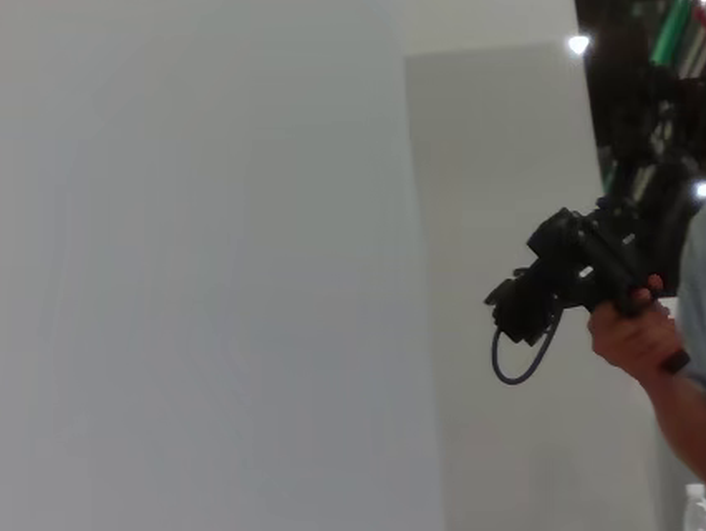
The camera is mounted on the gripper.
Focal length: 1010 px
Query: Which sits in front relative to the camera, the surface at x=62, y=337 or the surface at x=451, y=38?
Result: Looks like the surface at x=62, y=337.
Query: Which sits in front relative to the camera, the surface at x=212, y=243 or the surface at x=584, y=176?
Result: Looks like the surface at x=212, y=243.
Query: Which sits in front relative to the camera, the surface at x=375, y=126 or the surface at x=630, y=438?
Result: Looks like the surface at x=375, y=126.
Query: I want to know how far the surface at x=269, y=384 is from the surface at x=451, y=38.
Result: Roughly 129.3 cm.
